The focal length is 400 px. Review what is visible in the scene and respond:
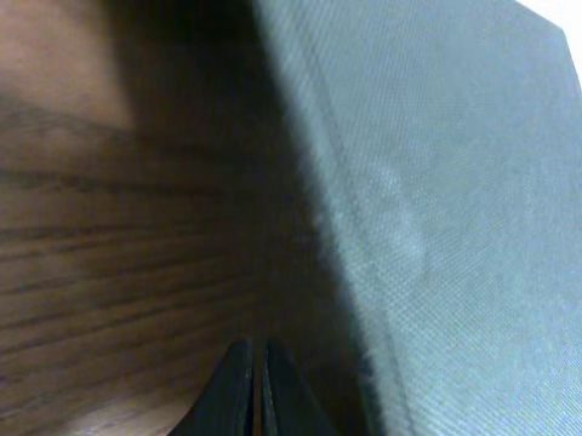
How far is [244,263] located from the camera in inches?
4.86

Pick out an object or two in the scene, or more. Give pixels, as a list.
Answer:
- lid (448, 218)

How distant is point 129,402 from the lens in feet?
0.304

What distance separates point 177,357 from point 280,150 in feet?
0.251

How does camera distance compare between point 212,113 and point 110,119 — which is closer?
point 110,119

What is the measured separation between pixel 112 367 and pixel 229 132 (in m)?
0.075

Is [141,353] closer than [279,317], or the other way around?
[141,353]

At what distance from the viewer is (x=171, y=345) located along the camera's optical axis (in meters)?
0.103

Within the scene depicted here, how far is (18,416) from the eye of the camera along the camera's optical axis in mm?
75

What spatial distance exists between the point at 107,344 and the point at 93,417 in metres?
0.016

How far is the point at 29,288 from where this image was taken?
0.079 metres

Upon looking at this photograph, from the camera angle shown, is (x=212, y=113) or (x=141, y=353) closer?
(x=141, y=353)

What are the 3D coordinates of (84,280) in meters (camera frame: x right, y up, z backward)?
(-0.048, -0.015, -0.087)

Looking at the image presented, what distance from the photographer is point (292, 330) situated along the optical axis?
0.449ft

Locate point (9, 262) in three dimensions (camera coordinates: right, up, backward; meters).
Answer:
(-0.059, -0.009, -0.076)

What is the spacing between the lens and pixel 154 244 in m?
0.102

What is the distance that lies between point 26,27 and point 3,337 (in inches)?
2.67

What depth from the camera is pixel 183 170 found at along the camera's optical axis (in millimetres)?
110
